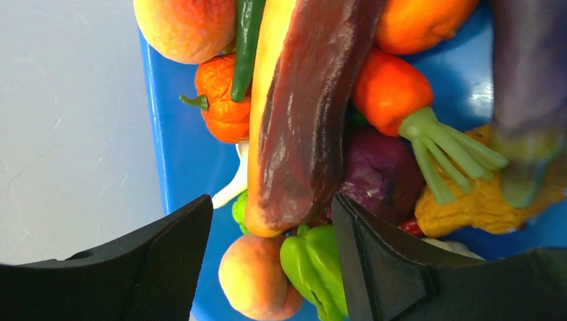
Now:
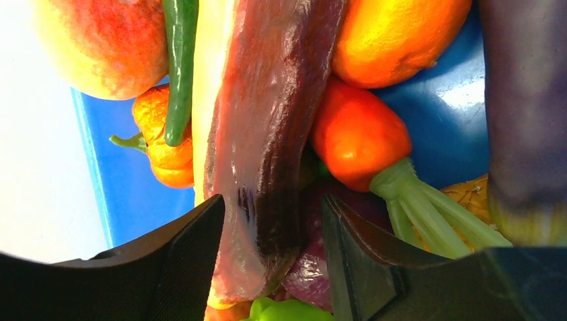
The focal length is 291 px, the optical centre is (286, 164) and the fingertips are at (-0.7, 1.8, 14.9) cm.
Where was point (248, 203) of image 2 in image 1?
[301, 141]
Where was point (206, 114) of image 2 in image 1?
[267, 73]
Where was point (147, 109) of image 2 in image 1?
[213, 72]
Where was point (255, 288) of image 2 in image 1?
[302, 211]
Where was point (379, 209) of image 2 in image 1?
[405, 148]
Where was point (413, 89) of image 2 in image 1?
[435, 58]
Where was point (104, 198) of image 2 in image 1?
[162, 152]
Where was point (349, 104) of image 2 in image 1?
[385, 65]
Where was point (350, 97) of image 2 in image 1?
[386, 60]
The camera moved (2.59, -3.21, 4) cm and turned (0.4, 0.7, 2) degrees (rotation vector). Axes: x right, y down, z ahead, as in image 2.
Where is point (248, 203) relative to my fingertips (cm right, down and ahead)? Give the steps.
In image 1: (301, 141)
Lens distortion: small
With the camera's turn undone = (301, 141) rotated by (-0.4, -0.7, -2) degrees = (297, 143)
Shift in y = 143 − 203 = -60 px
Pixels from centre = 143 − 164 = -21 px
Depth = (focal length × move down − pixels from centre × move ahead) / shift = (291 × (-3.21) − (-21) × 4) / (-60) = (-934.11 − (-84)) / (-60) = -850.11 / (-60) = 14.2 cm
Right of the camera = (x − centre x) × depth / focal length = (248 − 286) × 14.2 / 291 = -1.9 cm
Down from the camera = (y − centre y) × depth / focal length = (203 − 164) × 14.2 / 291 = 1.9 cm
Offset = (right, down, depth) − fingertips = (-1.9, 1.9, 14.2) − (-0.7, 1.8, 14.9) = (-1.2, 0.1, -0.7) cm
Would the fingertips close on that exact spot? yes
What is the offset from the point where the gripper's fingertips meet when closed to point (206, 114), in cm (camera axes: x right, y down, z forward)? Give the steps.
In image 1: (267, 73)
Lens distortion: small
With the camera's turn undone = (267, 73) rotated by (-0.4, -0.7, -2) degrees = (260, 76)
Shift in x = 260 − 206 = 54 px
Pixels from centre = 260 − 286 = -26 px
Depth = (focal length × move right − pixels from centre × move ahead) / shift = (291 × 2.59 − (-26) × 4) / 54 = (753.69 − (-104)) / 54 = 857.69 / 54 = 15.9 cm
Right of the camera = (x − centre x) × depth / focal length = (206 − 286) × 15.9 / 291 = -4.4 cm
Down from the camera = (y − centre y) × depth / focal length = (114 − 164) × 15.9 / 291 = -2.7 cm
Offset = (right, down, depth) − fingertips = (-4.4, -2.7, 15.9) − (-0.7, 1.8, 14.9) = (-3.7, -4.5, 1.0) cm
Would the fingertips close on that exact spot? no
